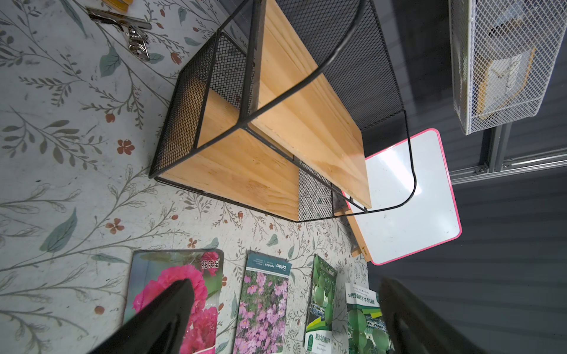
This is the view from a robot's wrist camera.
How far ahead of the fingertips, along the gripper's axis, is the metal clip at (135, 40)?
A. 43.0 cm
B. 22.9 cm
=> B.
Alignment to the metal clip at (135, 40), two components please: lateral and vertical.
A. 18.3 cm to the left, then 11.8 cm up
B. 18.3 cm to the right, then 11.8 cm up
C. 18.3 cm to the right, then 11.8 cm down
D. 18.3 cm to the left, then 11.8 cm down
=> A.
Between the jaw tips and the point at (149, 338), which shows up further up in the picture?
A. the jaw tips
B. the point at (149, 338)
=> A.
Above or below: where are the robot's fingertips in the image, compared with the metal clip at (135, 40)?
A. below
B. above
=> A.
